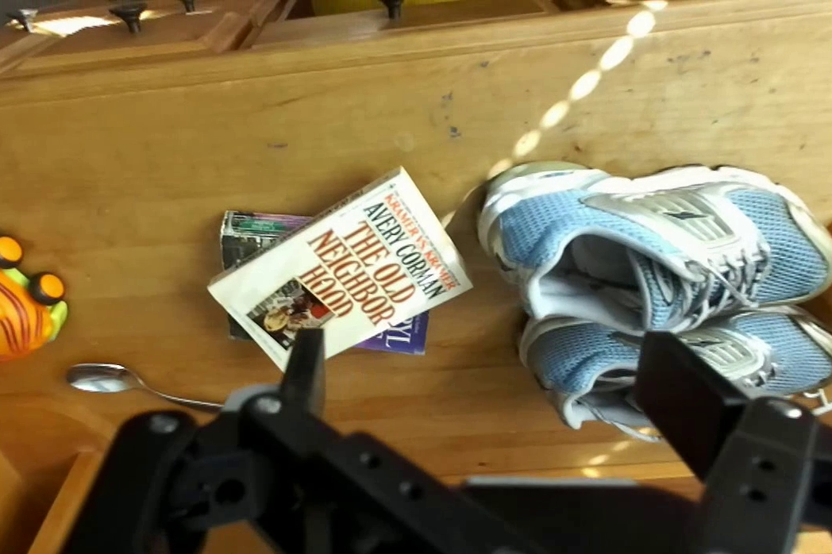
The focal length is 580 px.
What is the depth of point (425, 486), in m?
0.087
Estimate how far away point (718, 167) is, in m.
0.430
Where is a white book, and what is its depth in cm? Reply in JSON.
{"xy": [362, 271], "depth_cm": 43.7}
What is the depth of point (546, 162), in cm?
42.6
